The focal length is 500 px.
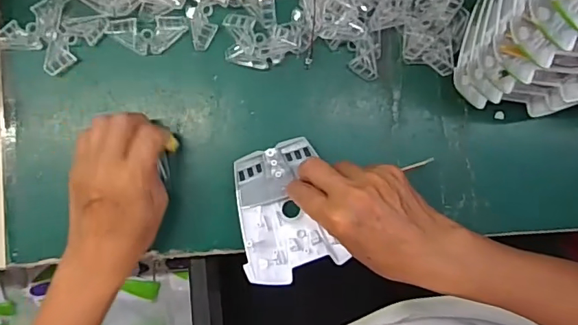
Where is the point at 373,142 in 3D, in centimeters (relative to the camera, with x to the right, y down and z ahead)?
(7.5, -1.7, 43.7)

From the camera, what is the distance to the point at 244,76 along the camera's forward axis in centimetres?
43.7

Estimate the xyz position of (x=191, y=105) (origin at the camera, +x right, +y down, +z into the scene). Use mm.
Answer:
(-86, -50, 436)

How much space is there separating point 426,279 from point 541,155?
0.178 metres

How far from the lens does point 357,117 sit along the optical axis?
0.439m

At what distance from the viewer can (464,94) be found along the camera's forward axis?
1.387 ft

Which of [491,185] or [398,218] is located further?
[491,185]

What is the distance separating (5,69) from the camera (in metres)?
0.432

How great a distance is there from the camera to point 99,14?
43.0 centimetres

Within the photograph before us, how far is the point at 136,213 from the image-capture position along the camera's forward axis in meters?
0.378

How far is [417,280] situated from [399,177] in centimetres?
7.4

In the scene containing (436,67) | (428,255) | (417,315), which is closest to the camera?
(428,255)

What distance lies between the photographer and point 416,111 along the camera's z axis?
43.9cm

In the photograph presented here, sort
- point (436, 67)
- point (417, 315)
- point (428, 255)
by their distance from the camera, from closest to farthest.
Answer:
point (428, 255) < point (436, 67) < point (417, 315)

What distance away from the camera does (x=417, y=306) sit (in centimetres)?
55.6

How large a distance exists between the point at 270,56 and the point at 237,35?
0.110 feet

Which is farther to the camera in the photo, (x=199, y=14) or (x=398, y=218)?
(x=199, y=14)

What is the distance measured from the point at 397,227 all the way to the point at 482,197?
129 millimetres

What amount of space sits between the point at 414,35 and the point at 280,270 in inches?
9.07

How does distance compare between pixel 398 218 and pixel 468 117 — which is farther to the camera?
pixel 468 117

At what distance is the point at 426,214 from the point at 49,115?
32.8 centimetres

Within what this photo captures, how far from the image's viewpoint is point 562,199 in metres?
0.449

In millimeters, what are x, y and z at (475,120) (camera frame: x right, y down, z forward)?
(165, -37, 439)
